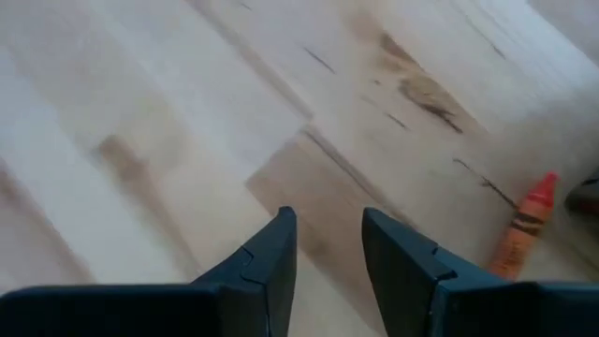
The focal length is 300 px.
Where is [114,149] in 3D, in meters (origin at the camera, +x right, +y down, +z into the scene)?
(-0.092, -0.009, 0.144)

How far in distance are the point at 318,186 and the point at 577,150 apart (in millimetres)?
100

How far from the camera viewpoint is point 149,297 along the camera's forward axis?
0.034 m

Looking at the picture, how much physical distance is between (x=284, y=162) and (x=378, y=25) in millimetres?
69

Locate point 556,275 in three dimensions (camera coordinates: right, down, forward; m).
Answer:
(0.096, 0.041, 0.115)

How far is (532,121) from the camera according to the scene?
0.381ft

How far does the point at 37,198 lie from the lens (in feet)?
0.497

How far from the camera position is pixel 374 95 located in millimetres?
125

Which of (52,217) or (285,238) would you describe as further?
(52,217)

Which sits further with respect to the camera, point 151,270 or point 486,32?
point 151,270

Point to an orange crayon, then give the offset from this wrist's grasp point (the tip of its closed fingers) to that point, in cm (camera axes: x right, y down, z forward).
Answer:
[524, 229], offset (7.4, 0.5, 0.6)

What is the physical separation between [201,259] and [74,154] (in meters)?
0.083

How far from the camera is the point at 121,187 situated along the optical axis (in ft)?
0.472

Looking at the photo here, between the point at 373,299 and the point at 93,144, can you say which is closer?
the point at 373,299

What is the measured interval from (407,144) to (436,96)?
22 mm

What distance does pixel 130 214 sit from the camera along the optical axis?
0.470 ft

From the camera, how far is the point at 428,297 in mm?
61

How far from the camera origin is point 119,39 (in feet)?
0.472
